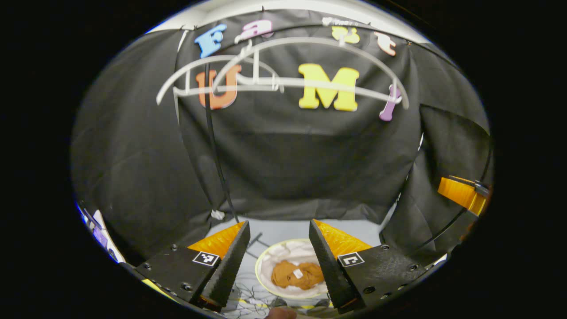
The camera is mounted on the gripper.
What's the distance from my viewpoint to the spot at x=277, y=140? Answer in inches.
31.2

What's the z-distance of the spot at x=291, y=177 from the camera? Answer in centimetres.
94.5

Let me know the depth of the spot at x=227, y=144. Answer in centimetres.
83.6

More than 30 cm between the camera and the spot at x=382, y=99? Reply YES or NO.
YES

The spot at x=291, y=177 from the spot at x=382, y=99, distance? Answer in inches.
31.5

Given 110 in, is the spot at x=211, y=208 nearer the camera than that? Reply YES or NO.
YES

